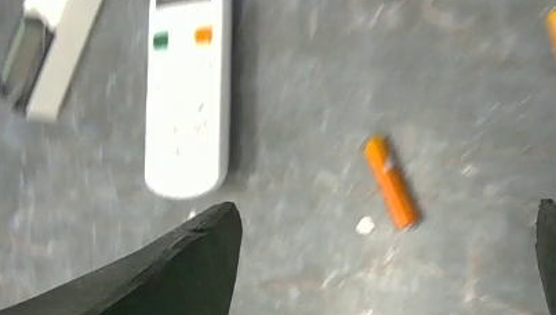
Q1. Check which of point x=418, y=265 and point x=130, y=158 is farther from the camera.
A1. point x=130, y=158

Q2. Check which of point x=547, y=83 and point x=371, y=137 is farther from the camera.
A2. point x=371, y=137

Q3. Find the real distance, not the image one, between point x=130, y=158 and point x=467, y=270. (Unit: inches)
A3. 7.7

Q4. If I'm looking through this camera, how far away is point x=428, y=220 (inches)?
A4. 10.2

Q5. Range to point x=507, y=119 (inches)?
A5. 9.6

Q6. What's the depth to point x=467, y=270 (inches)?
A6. 9.8

